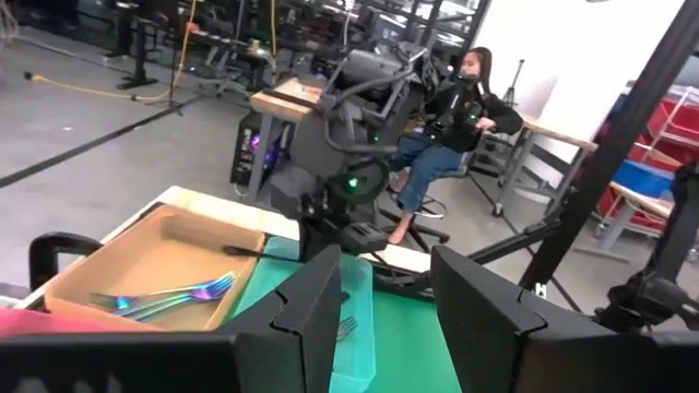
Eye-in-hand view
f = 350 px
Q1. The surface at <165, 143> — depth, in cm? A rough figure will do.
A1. 297 cm

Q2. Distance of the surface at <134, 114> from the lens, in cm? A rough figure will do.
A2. 333 cm

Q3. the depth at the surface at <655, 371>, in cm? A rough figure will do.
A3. 4 cm

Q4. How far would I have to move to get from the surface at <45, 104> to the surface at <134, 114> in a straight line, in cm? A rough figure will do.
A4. 65 cm

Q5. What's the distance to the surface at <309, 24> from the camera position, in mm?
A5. 4076 mm

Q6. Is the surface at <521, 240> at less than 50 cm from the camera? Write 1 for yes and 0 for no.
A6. 0

